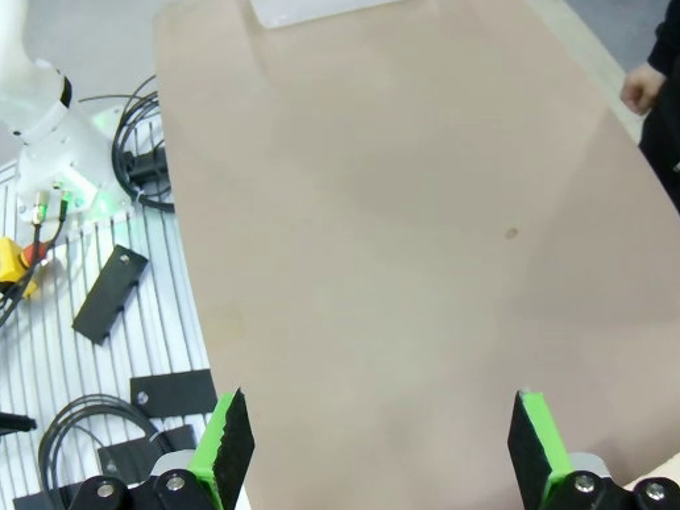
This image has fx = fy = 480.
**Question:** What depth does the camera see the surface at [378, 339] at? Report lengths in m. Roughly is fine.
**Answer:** About 0.48 m.

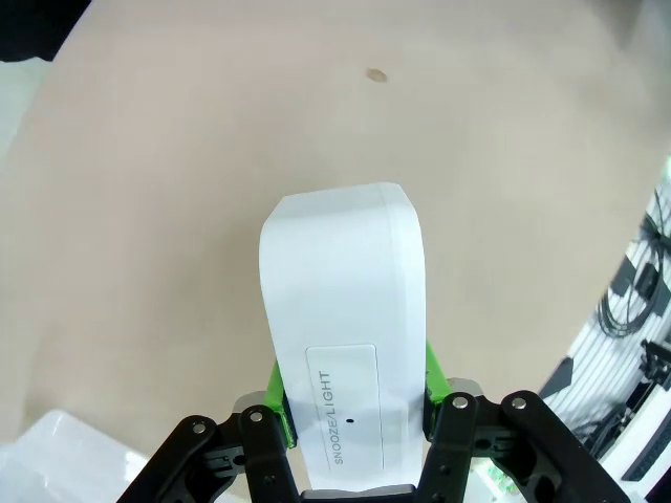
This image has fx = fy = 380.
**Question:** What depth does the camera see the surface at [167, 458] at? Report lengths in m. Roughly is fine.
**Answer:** About 0.09 m.

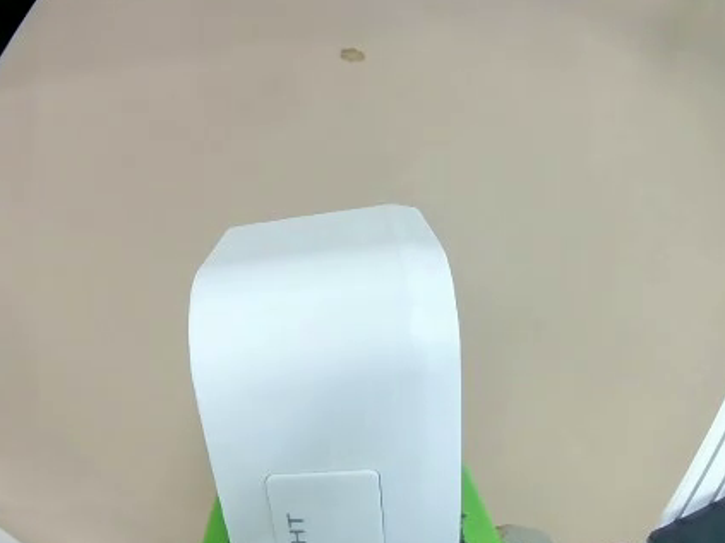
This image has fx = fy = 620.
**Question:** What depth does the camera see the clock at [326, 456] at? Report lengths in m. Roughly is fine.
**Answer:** About 0.10 m.

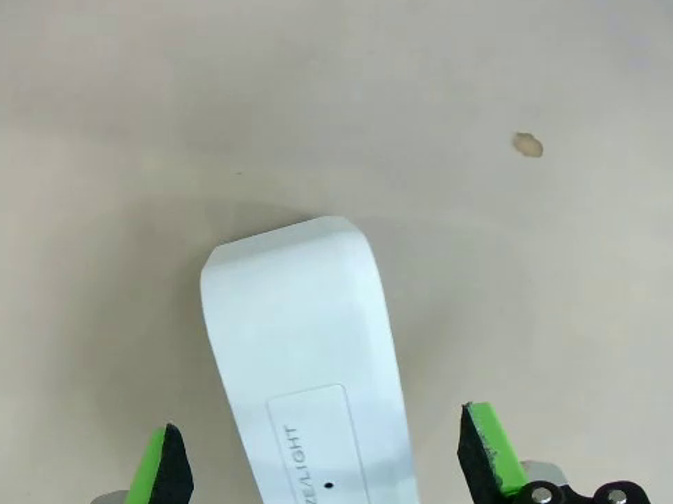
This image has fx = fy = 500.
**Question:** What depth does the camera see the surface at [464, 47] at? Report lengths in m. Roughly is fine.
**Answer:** About 0.19 m.

